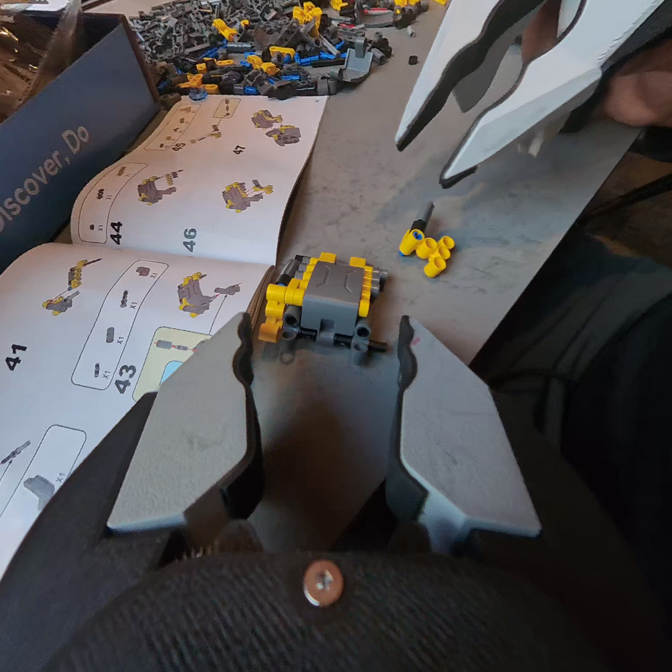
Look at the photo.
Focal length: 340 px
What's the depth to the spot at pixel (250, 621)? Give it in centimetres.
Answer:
4.4 centimetres
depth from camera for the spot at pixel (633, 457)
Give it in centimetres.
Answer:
16.8 centimetres
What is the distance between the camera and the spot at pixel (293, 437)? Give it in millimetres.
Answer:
138 millimetres
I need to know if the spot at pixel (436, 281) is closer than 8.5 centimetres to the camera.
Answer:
no
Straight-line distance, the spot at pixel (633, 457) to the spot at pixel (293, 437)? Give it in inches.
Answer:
6.6 inches
